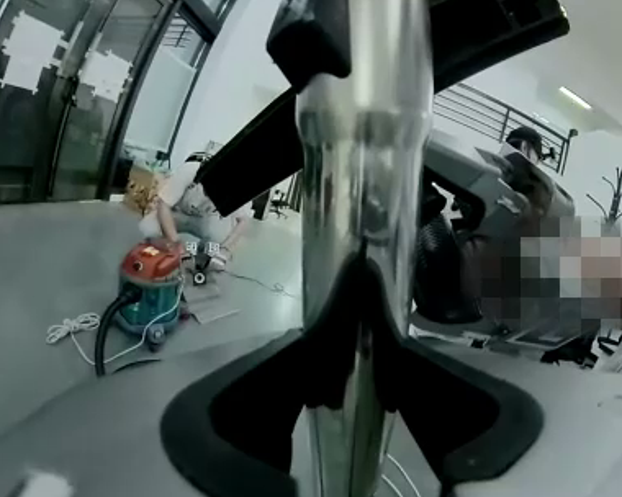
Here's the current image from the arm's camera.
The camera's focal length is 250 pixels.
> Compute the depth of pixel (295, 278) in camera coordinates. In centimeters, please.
258.5
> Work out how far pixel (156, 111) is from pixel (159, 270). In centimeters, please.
281.7
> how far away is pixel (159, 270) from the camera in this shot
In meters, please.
1.057
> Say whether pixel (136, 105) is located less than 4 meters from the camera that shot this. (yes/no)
yes
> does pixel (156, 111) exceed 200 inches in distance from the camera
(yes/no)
no
